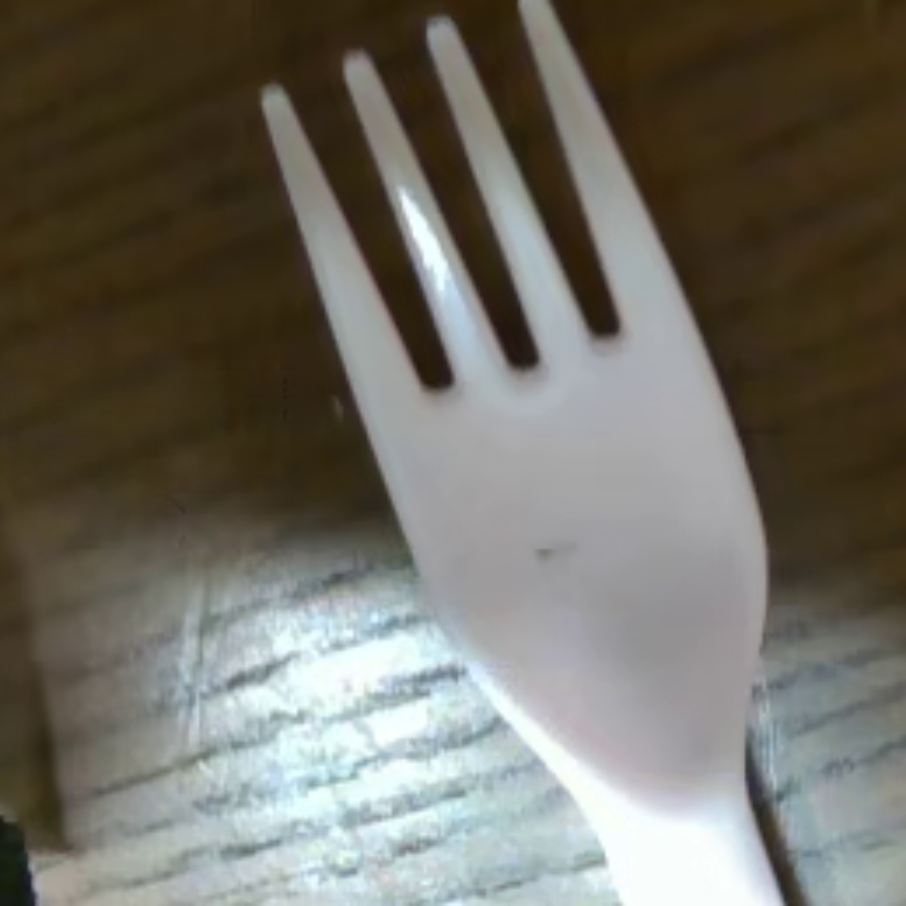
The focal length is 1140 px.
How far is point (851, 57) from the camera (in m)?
0.076
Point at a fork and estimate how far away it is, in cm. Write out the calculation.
Location: (564, 466)
Endpoints: (459, 642), (760, 536)
Span in the image = sqrt((760 - 459)**2 + (642 - 536)**2) = 319 px
Real span ~ 2.6 cm
Depth = focal length * real span / span in the image = 1140 * 2.6 / 319 = 9.3 cm
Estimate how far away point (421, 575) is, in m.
0.091
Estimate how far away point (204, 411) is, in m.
0.087
